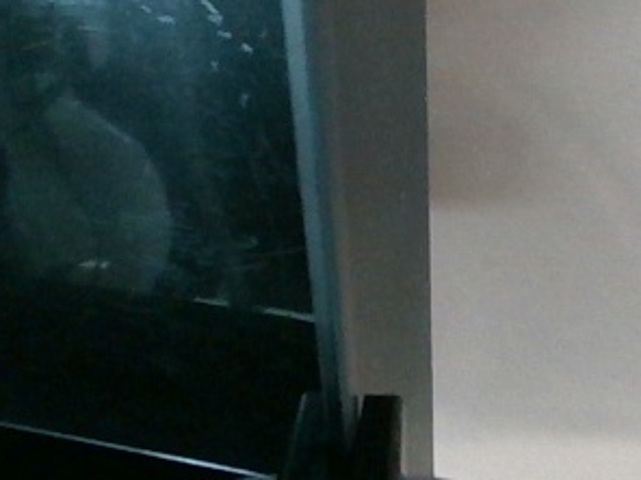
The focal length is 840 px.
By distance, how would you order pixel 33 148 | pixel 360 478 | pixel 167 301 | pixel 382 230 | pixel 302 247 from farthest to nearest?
pixel 167 301, pixel 33 148, pixel 302 247, pixel 382 230, pixel 360 478

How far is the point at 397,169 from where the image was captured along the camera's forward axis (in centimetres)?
17.4

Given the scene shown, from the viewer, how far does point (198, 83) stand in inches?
9.71

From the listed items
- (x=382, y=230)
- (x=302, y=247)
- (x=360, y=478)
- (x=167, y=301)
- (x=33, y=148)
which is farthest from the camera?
(x=167, y=301)

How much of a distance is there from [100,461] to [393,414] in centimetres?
17.9

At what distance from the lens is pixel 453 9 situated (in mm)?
243

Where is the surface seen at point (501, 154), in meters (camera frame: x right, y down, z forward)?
(0.059, -0.028, 0.267)

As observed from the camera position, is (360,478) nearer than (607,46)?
Yes

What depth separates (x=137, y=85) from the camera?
25.4 centimetres

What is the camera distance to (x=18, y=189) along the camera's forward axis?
0.294 metres

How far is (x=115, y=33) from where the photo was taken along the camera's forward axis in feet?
0.806

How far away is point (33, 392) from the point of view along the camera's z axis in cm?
31.9

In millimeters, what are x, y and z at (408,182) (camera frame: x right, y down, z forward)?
(20, -13, 185)

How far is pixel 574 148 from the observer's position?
258 mm

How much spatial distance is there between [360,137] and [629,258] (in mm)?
165

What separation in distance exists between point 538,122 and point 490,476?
160 millimetres

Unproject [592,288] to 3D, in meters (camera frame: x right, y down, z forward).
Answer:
(0.094, 0.017, 0.285)

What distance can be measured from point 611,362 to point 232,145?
15.6cm

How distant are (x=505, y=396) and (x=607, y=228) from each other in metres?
0.085

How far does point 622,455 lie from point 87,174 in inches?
8.72

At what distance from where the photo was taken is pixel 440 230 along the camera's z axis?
289mm

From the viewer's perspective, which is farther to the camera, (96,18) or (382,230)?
(96,18)

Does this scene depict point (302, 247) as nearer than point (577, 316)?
Yes
